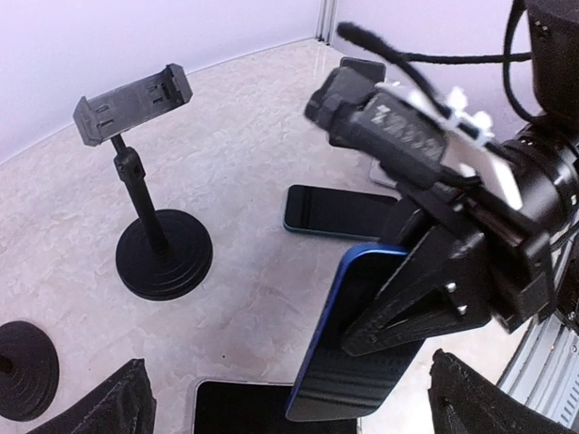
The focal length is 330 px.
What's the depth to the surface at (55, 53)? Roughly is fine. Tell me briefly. 406mm, roughly.
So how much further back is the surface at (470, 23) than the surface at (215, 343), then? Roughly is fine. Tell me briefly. The gap is 203mm.
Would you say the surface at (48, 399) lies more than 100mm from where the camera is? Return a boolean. true
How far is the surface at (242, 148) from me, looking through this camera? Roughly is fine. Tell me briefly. That's 472mm.
